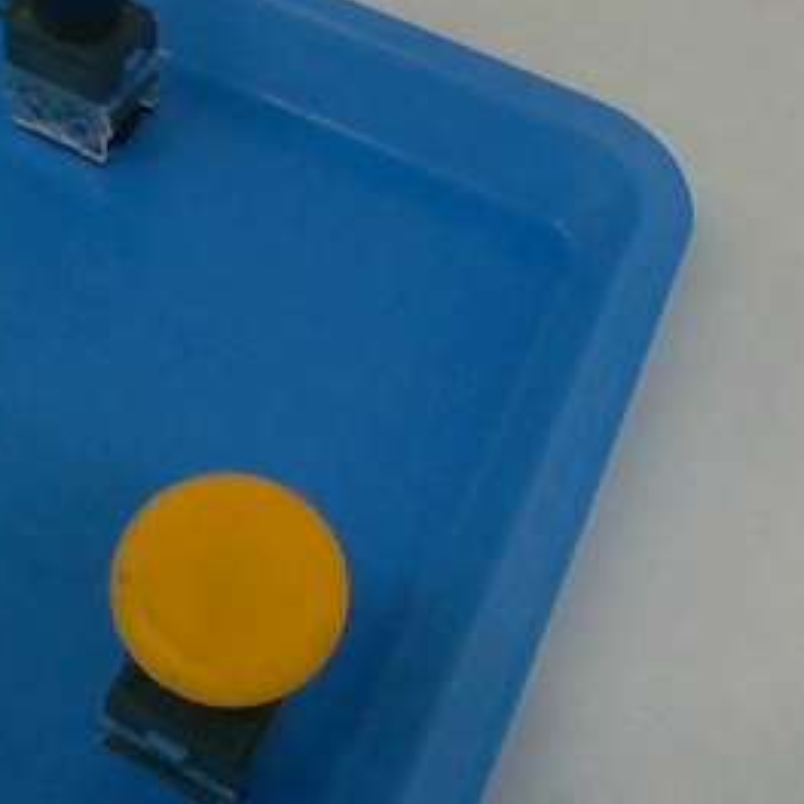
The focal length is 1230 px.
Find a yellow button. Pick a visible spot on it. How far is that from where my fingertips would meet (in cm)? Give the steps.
Where the fingertips would meet: at (391, 526), depth ≈ 10.1 cm
Yellow button: at (233, 591), depth ≈ 19.3 cm
Forward = object depth - fingertip depth = 19.3 - 10.1 = 9.2 cm
Right of the fingertips ≈ -1.7 cm
Down from the fingertips ≈ 3.1 cm
Straight-line distance = √(forward² + right² + down²) = √(9.2² + (-1.7)² + 3.1²) = 9.9 cm
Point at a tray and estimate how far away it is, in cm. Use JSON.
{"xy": [368, 270], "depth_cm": 32.9}
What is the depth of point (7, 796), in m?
0.235
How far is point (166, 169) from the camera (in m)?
0.344
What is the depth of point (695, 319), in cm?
33.3
